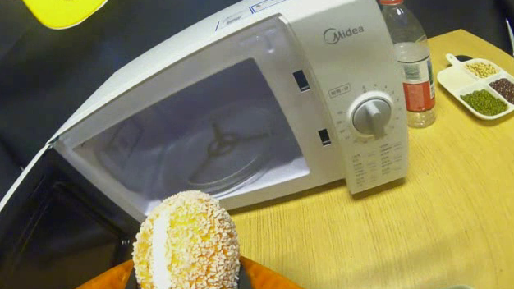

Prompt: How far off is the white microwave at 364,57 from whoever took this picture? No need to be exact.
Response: 19 cm

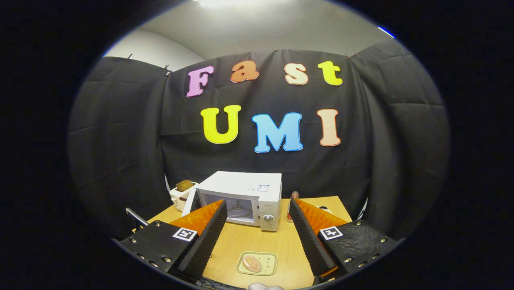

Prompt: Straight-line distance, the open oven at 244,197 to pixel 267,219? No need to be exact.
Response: 15 cm

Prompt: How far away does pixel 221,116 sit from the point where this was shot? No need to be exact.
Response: 91 cm

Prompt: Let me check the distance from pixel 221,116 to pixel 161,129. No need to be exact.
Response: 58 cm

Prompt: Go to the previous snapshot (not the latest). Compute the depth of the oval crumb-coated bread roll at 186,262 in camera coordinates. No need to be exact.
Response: 10 cm

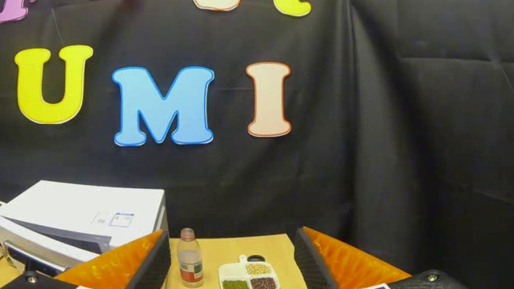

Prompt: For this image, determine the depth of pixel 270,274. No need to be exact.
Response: 62 cm

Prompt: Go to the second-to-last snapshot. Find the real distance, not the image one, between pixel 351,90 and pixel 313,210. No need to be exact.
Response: 105 cm

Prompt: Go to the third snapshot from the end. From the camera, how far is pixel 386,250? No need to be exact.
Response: 24 cm

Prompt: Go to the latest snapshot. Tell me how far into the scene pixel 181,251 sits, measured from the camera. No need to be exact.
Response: 53 cm

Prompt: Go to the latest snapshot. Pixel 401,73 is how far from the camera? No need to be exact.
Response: 70 cm

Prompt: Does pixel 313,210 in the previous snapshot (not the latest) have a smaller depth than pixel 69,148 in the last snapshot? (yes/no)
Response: Yes

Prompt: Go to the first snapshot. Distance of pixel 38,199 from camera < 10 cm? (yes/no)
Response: No

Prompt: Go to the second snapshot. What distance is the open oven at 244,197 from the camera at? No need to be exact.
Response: 50 cm

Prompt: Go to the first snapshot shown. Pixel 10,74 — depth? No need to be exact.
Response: 49 cm

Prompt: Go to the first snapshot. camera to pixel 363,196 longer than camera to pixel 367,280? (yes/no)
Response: Yes

